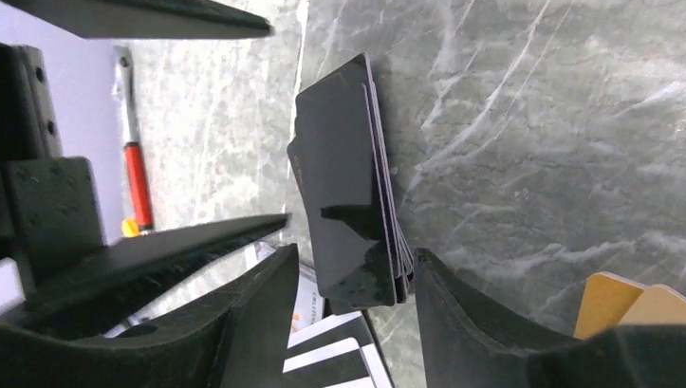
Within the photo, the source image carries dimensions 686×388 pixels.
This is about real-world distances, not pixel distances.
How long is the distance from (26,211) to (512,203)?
0.153m

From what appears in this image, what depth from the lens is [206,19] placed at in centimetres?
15.1

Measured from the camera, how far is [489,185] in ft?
0.410

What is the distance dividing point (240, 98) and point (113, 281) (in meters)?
0.163

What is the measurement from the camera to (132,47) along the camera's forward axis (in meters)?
0.508

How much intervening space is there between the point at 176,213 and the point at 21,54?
27.7cm

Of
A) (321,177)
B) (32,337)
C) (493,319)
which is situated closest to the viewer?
(32,337)

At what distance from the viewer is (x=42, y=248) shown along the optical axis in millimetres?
143

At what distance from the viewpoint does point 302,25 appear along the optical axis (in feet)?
0.663

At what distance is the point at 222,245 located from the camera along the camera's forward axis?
0.159 meters

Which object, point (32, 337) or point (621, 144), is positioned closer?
point (32, 337)

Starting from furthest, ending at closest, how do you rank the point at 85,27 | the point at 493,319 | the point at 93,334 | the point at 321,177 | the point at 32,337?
1. the point at 321,177
2. the point at 85,27
3. the point at 93,334
4. the point at 493,319
5. the point at 32,337

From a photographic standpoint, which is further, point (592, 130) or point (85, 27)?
point (85, 27)

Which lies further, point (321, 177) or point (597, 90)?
point (321, 177)

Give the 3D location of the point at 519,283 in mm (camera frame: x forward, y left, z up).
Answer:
(120, -53, -27)

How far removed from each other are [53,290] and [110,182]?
0.645 meters

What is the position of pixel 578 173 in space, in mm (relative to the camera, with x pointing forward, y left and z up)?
(103, -61, 5)

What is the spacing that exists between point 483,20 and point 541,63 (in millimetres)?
24

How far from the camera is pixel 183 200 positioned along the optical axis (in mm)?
400

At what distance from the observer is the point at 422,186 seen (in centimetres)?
14.8

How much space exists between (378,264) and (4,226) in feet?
0.407

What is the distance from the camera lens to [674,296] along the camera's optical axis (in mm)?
81

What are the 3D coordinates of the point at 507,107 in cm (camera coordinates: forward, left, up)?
(11.8, -4.8, 2.5)
